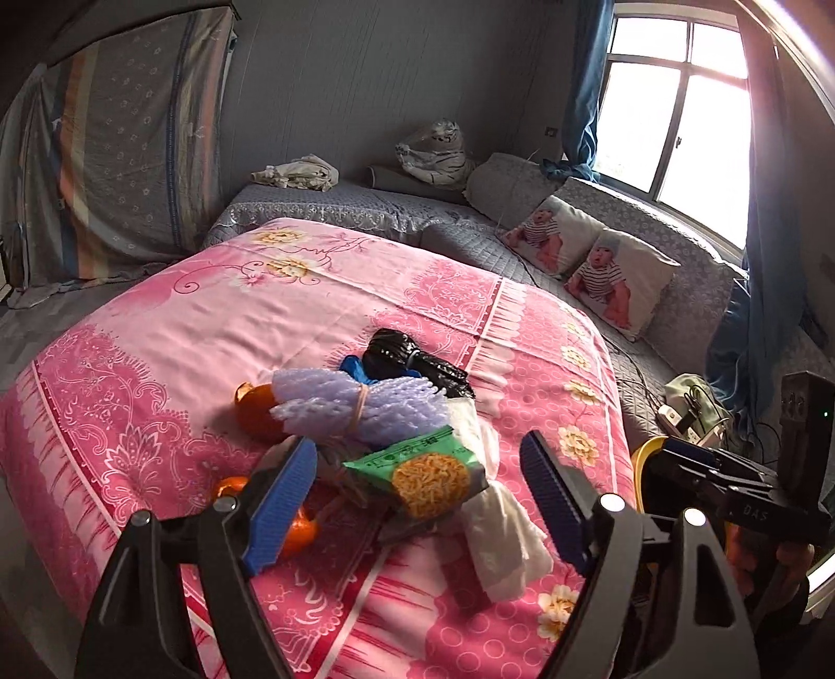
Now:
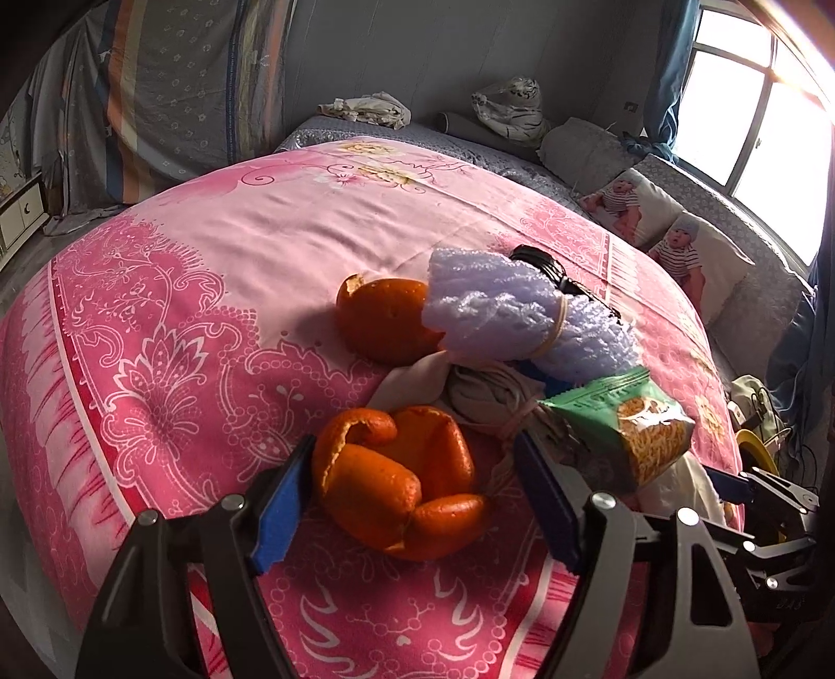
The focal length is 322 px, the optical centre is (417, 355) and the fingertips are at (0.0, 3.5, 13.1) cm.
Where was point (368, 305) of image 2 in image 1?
[251, 406]
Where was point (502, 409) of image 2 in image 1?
[331, 469]
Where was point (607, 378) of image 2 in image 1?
[407, 441]
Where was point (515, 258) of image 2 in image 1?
[371, 344]
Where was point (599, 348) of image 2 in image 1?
[397, 421]
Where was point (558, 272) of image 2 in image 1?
[406, 350]
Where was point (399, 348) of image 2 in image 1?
[275, 431]
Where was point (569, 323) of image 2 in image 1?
[369, 406]
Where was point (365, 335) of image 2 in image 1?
[252, 425]
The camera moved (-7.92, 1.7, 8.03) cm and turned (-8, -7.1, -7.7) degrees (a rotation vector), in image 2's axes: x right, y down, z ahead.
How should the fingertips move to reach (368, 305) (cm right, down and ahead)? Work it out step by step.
Same point in image 1: (251, 406)
Lens distortion: too large to triangulate
Depth ≈ 16.3 cm
Right of the camera = (x − centre x) × depth ÷ focal length = (368 − 417) × 16.3 ÷ 322 = -2.5 cm
Down from the camera = (y − centre y) × depth ÷ focal length = (305 − 355) × 16.3 ÷ 322 = -2.5 cm
Offset = (right, down, depth) − fingertips = (-2.5, -2.5, 16.3) − (0.0, 3.5, 13.1) = (-2.5, -6.0, 3.2) cm
Is that point where the fingertips would close? no
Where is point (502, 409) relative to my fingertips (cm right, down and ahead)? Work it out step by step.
Same point in image 1: (331, 469)
Lens distortion: too large to triangulate
Depth ≈ 14.1 cm
Right of the camera ≈ 3.9 cm
Down from the camera ≈ 2.4 cm
Offset = (right, down, depth) − fingertips = (3.9, 2.4, 14.1) − (0.0, 3.5, 13.1) = (3.9, -1.1, 1.0) cm
Is that point where the fingertips would close? maybe
